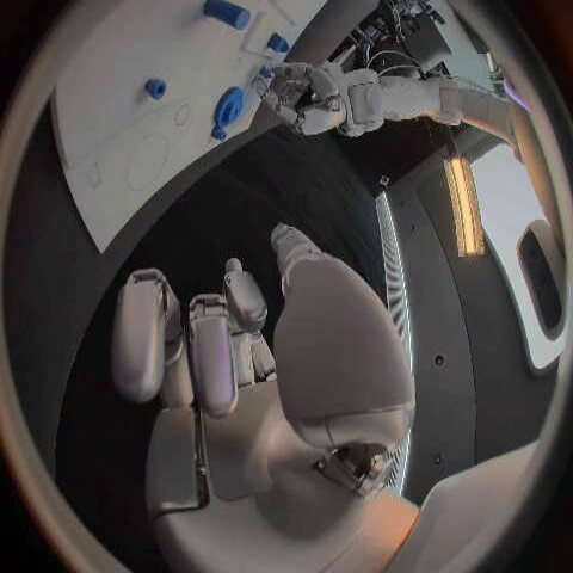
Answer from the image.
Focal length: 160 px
Input: In this picture, how far from the camera is the point at (173, 139)?
a: 0.3 ft
b: 0.5 ft
Output: b
Input: How much more depth does the point at (398, 168) have than the point at (393, 269)?
a: 0.5 ft
b: 1.0 ft
Output: b
Input: Compute the depth of the point at (412, 178) in camera coordinates.
a: 10.7 ft
b: 6.2 ft
Output: b
Input: camera distance: the point at (395, 241) less than the point at (211, 160)?
a: Yes
b: No
Output: b
Input: What is the distance between the camera and the point at (407, 179)?
a: 6.5 ft
b: 3.9 ft
Output: a
Input: What's the 3D distance the point at (412, 178) to the point at (395, 241)?
a: 3.5 ft
b: 7.3 ft
Output: a
